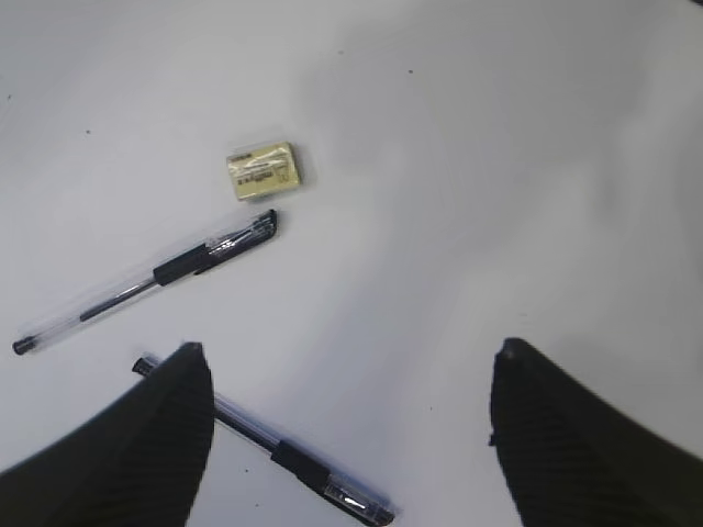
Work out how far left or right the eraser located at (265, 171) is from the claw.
1.5 in to the left
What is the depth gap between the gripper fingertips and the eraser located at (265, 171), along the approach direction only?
Approx. 6.1 in
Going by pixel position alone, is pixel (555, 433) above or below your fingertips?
Below
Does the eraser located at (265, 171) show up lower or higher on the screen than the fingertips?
Higher
